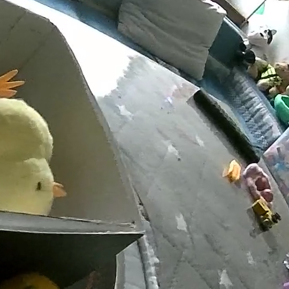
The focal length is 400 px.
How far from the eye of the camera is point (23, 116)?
0.208 m

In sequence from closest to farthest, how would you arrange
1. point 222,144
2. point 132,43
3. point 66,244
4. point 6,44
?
point 66,244 < point 6,44 < point 222,144 < point 132,43

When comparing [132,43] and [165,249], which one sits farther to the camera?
[132,43]

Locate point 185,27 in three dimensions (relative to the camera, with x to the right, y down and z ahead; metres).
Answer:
(0.250, -0.639, 2.123)

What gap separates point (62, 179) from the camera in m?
0.256

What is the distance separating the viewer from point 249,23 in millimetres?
2742

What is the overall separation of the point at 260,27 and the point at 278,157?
100.4cm

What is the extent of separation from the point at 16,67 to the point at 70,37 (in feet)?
0.665

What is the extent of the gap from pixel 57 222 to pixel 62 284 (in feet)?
0.248

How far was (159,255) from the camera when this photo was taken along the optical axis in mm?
325

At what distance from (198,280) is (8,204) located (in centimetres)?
21.7

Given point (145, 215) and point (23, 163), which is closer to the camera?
point (23, 163)

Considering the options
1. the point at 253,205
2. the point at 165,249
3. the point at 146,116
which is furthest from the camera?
the point at 253,205

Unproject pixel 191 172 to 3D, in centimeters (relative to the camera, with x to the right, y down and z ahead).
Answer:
(5.7, 3.2, 48.1)

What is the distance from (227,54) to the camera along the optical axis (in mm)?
2439

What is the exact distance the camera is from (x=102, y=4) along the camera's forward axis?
1941 millimetres

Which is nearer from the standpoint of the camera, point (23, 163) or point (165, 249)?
point (23, 163)

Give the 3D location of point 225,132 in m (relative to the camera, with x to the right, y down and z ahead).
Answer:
(0.147, -0.025, 0.710)

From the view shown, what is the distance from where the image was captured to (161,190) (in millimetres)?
400

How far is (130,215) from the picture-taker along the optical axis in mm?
213

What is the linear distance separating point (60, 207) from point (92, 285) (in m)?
0.058

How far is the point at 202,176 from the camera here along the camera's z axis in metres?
0.501

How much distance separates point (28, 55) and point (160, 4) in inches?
72.43
